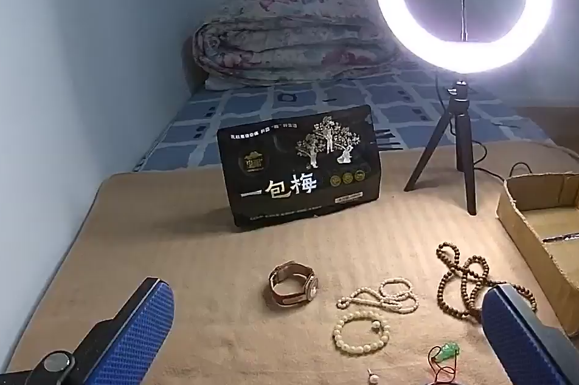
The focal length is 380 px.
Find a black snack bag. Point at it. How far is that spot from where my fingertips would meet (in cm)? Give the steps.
Where the fingertips would meet: at (322, 276), depth ≈ 13.1 cm
Black snack bag: at (302, 165), depth ≈ 54.8 cm
Ahead = object depth - fingertip depth = 54.8 - 13.1 = 41.7 cm
Right of the fingertips ≈ -3.0 cm
Down from the fingertips ≈ -5.3 cm
Total distance = √(ahead² + right² + down²) = √(41.7² + (-3.0)² + (-5.3)²) = 42.1 cm
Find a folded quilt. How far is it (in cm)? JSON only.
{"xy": [291, 38], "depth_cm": 118.8}
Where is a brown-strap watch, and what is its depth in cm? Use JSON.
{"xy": [293, 285], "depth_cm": 45.1}
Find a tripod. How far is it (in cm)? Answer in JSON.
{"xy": [461, 144], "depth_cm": 55.5}
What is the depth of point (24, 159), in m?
0.425
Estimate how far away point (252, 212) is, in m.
0.540
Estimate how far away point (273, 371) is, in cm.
34.2
